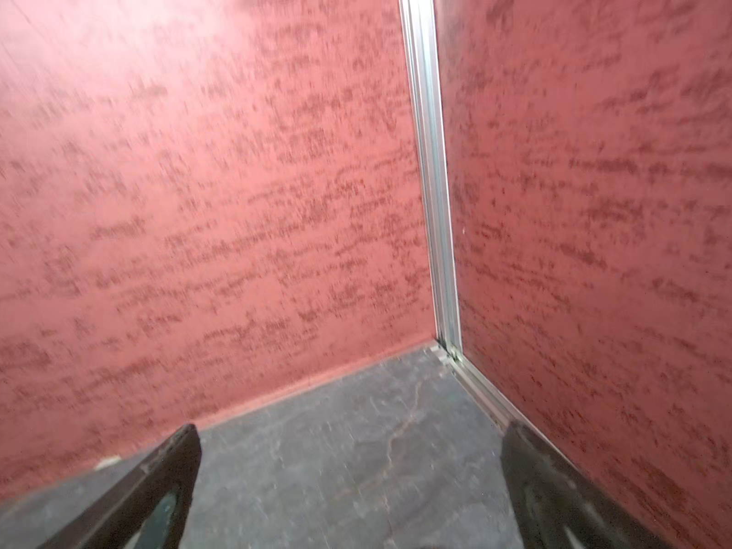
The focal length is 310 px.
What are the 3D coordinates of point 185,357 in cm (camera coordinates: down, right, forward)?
(12.5, -29.1, 48.1)

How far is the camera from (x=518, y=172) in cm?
35.7

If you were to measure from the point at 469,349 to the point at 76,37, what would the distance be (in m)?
0.69

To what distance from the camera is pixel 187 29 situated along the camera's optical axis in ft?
1.14

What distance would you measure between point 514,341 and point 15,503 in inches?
30.38

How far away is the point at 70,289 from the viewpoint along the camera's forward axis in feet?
1.30

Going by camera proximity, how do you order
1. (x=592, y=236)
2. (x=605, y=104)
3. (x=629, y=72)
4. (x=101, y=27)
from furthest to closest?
(x=101, y=27) → (x=592, y=236) → (x=605, y=104) → (x=629, y=72)

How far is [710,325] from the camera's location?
0.774 ft

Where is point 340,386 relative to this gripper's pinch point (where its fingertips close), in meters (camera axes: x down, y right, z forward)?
(0.130, -0.038, 0.434)

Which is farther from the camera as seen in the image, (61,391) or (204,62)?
(61,391)

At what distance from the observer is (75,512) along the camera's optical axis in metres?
0.41

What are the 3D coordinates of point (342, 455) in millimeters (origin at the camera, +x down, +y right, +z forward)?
(226, -33, 418)

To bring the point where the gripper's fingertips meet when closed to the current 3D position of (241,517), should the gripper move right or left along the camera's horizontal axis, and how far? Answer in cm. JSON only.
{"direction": "left", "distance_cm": 14.3}

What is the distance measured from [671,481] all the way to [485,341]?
0.25 meters

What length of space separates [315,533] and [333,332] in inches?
10.71

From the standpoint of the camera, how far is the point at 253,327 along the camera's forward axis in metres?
0.50

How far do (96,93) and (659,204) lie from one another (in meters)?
0.56

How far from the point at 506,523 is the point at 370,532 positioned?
0.451ft

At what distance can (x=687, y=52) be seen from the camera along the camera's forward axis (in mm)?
203

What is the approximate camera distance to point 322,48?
1.322 ft

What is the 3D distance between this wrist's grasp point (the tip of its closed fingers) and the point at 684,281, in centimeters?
28.4

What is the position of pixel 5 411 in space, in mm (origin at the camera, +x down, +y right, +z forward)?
(188, -527, 421)

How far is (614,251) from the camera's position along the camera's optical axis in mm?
284

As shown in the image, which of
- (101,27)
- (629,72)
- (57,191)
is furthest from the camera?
(57,191)

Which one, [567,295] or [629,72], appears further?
[567,295]

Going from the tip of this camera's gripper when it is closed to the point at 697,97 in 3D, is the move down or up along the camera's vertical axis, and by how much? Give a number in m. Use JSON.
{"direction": "up", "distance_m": 0.152}
